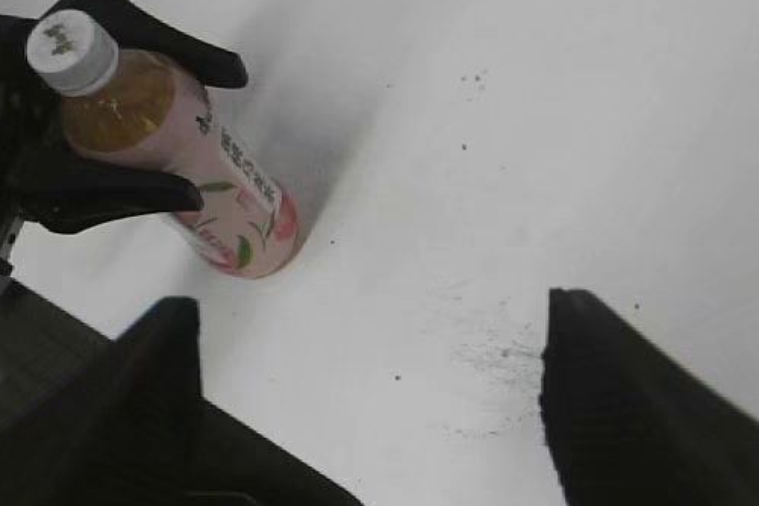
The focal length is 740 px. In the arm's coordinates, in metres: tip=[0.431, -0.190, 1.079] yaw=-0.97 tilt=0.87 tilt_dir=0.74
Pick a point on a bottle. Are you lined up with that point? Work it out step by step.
Bottle: pixel (229, 196)
Spot straight below the gripper: (465, 483)
Error right in the image ≈ -0.104 m
Error up in the image ≈ 0.131 m
Image right, in the arm's axes = (cos(yaw), sin(yaw)) = (cos(-0.97), sin(-0.97)) = (0.565, -0.825)
Image up, in the arm's axes = (-sin(yaw), cos(yaw)) = (0.825, 0.565)
Move = error right × image right + error up × image up = -0.104 × (0.565, -0.825) + 0.131 × (0.825, 0.565) = (0.049, 0.160) m
Target = tip + move = (0.431, -0.190) + (0.049, 0.160) = (0.480, -0.030) m
Length of the move = √(0.049² + 0.160²) = 0.167 m
Lined up (within 0.02 m)? 0.167 ≥ 0.02, so no
